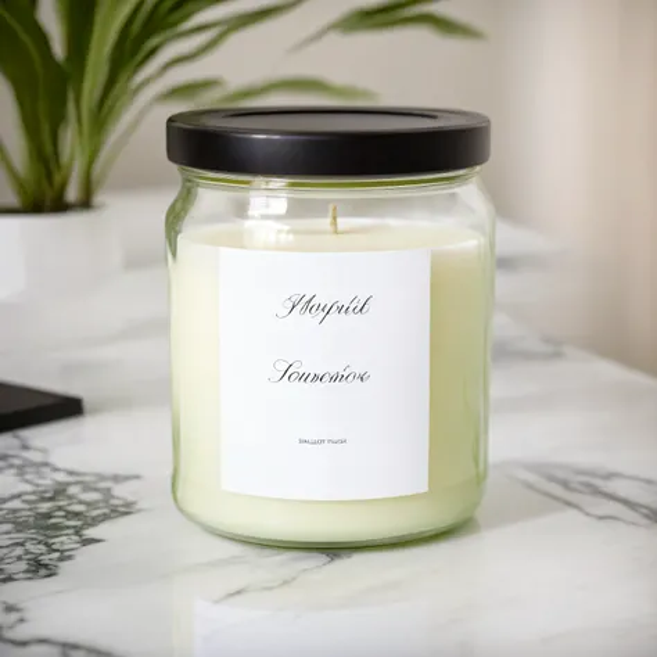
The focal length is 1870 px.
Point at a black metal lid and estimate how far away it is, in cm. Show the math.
Location: (327, 140)
Edge pixels: (167, 140), (488, 140)
Apparent size = 488 - 167 = 321 px
Real size ≈ 8.2 cm
Distance = focal length * real size / apparent size = 1870 * 8.2 / 321 = 47.8 cm
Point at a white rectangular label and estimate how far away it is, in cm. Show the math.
Location: (323, 373)
Edge pixels: (323, 254), (323, 498)
Apparent size = 498 - 254 = 244 px
Real size ≈ 6.3 cm
Distance = focal length * real size / apparent size = 1870 * 6.3 / 244 = 48.3 cm
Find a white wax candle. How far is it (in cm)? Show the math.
Location: (442, 397)
Edge pixels: (173, 424), (487, 347)
Apparent size = sqrt((487 - 173)^2 + (424 - 347)^2) = 323 px
Real size ≈ 8.7 cm
Distance = focal length * real size / apparent size = 1870 * 8.7 / 323 = 50.4 cm
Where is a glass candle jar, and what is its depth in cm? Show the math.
Location: (329, 323)
Edge pixels: (329, 544), (333, 111)
Apparent size = sqrt((333 - 329)^2 + (544 - 111)^2) = 433 px
Real size ≈ 11.3 cm
Distance = focal length * real size / apparent size = 1870 * 11.3 / 433 = 48.8 cm
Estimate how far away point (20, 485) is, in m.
0.56
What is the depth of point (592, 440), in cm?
61.4
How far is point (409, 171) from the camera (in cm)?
47.4
